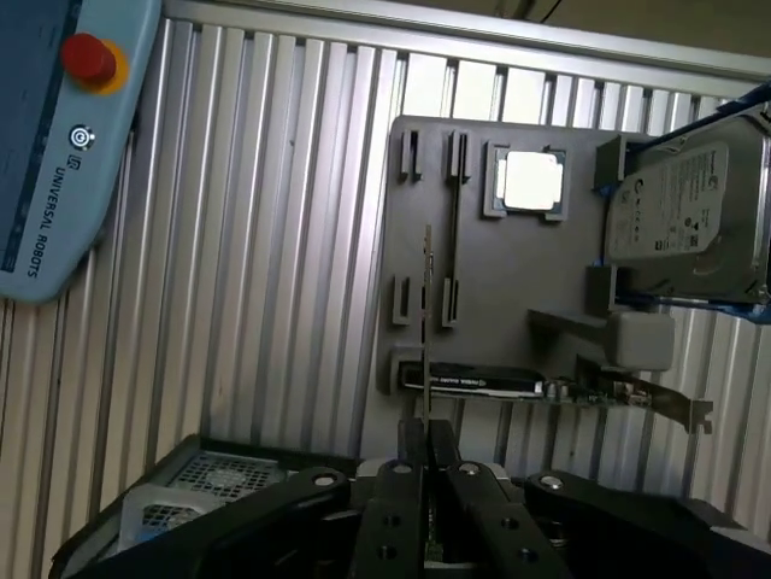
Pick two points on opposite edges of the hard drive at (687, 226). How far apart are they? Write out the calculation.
Actual size: about 10.2 cm
Endpoints: (687, 130), (687, 299)
Size in pixels = 299 - 130 = 169 px
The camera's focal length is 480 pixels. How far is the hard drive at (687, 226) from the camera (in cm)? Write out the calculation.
Depth = focal length * actual size / size in pixels = 480 * 10.2 / 169 = 29.0 cm
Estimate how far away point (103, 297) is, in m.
0.362
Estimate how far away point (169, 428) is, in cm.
36.8
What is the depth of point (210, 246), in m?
0.366
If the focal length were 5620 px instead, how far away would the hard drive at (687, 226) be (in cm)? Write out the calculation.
Depth = focal length * actual size / size in pixels = 5620 * 10.2 / 169 = 339.2 cm
